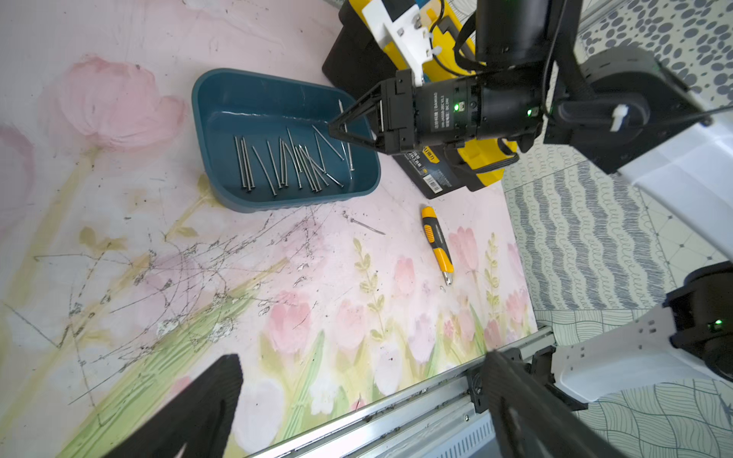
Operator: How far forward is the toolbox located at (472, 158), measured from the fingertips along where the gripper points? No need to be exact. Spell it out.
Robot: Thirty-six centimetres
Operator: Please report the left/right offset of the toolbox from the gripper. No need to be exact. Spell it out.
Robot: Eighteen centimetres right
